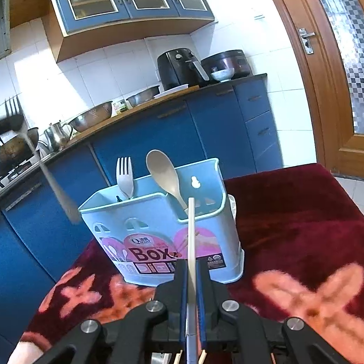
From this vantage point, how far off is the spoon at <163, 175> (cm)?
25.5 cm, roughly.

Tell me how far into the scene the white chopstick at <191, 235> sits, measured from the camera. (Unit: cm)
Around 13.2 cm.

How far is the box at <161, 227> from me, looking through this camera (cm)?
Around 22.2 cm.

Distance from the box at <161, 227> to the white chopstick at <191, 235> (cm)?
About 9.5 cm.

